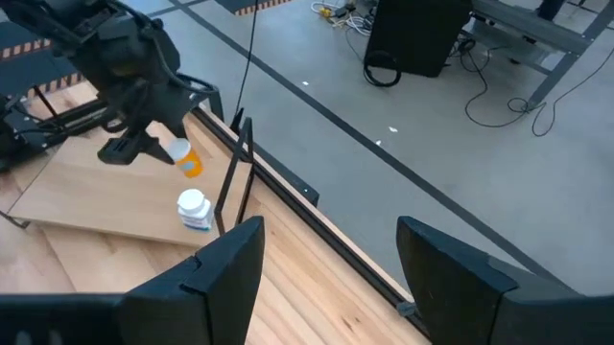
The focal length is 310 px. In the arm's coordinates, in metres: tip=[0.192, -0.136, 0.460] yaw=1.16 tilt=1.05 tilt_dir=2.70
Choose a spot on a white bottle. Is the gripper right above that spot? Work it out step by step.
White bottle: pixel (195, 209)
Where the gripper would land: below the image
Offset right in the image ≈ -0.166 m
Offset up in the image ≈ 0.220 m
Image right, in the arm's axes = (cos(yaw), sin(yaw)) = (cos(1.16), sin(1.16)) = (0.399, 0.917)
Image up, in the arm's axes = (-sin(yaw), cos(yaw)) = (-0.917, 0.399)
Move = offset right × image right + offset up × image up = -0.166 × (0.399, 0.917) + 0.220 × (-0.917, 0.399) = (-0.268, -0.064) m
New position = tip + move = (0.192, -0.136) + (-0.268, -0.064) = (-0.076, -0.200) m
Distance to move = √((-0.268)² + (-0.064)²) = 0.276 m
Lined up (within 0.02 m)? 0.276 ≥ 0.02, so no
